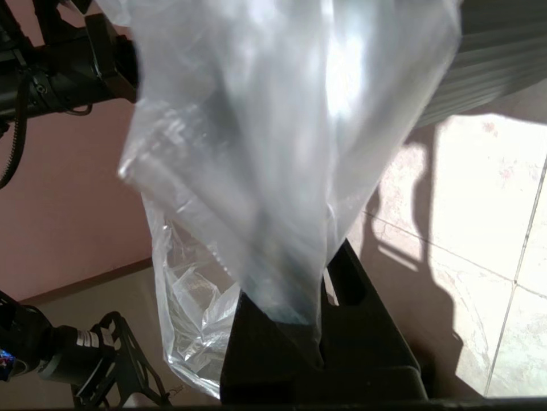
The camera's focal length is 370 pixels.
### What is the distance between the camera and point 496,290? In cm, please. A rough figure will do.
The depth is 44cm.

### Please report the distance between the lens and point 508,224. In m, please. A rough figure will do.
Estimated at 0.40m.

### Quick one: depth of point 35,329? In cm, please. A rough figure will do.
53cm.

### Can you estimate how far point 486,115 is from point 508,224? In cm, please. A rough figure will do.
It's about 12cm.

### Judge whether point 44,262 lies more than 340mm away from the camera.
Yes

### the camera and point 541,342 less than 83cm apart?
Yes

